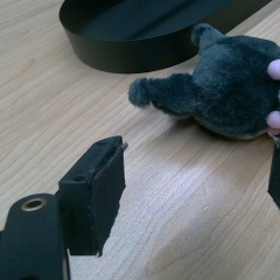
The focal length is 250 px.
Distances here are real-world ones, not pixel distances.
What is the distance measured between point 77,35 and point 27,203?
0.595 ft

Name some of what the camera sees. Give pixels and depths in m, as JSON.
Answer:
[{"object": "black oval tray", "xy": [119, 47], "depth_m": 0.205}, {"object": "plush toy", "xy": [259, 92], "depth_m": 0.126}]

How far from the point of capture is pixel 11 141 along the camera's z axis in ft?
0.65

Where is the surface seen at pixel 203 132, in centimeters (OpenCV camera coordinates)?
(4.3, -0.5, 16.7)

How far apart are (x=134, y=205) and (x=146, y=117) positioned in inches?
2.68

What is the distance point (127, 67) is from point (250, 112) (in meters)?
0.12

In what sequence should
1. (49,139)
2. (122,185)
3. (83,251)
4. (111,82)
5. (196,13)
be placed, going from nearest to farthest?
(83,251) → (122,185) → (49,139) → (111,82) → (196,13)

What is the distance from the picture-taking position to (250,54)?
0.13 metres

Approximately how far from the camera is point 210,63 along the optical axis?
139mm

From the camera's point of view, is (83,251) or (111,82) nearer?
(83,251)

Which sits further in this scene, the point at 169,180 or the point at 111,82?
the point at 111,82

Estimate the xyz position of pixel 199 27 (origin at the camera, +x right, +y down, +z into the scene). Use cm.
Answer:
(4.5, -8.6, 18.8)

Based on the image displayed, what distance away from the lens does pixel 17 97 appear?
9.12 inches

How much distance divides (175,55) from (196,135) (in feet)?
0.27

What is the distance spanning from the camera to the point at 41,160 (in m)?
0.18

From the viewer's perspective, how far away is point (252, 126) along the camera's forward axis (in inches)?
5.28

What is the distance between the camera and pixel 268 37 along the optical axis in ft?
0.71

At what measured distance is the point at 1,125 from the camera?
212 millimetres
